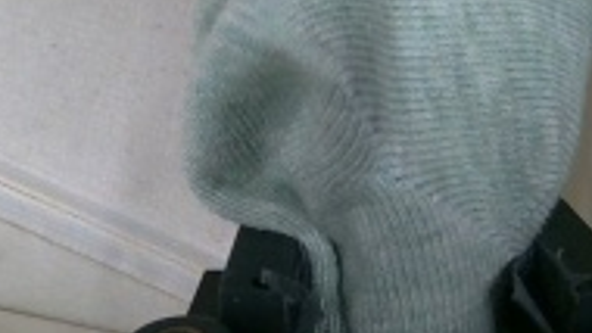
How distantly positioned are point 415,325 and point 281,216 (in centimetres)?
2.3

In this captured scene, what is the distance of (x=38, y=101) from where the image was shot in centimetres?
15.6

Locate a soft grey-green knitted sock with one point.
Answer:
[406, 141]

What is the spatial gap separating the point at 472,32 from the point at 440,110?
0.034ft

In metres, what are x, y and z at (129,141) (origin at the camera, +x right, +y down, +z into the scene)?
(-0.037, -0.005, 0.156)

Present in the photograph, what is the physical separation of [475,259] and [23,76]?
4.46 inches

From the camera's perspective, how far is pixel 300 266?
0.290ft

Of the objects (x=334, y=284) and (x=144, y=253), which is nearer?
(x=334, y=284)

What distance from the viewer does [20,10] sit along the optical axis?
153 millimetres

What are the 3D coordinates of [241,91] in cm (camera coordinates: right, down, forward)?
(-0.7, -1.0, 8.9)

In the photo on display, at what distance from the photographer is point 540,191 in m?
0.088

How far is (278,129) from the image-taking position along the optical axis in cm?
9.1

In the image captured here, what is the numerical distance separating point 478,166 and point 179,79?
0.284 ft

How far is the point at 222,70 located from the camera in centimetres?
8.8

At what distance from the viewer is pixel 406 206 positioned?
0.086 meters

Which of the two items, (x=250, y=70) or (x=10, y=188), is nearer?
(x=250, y=70)

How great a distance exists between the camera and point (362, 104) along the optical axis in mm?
86
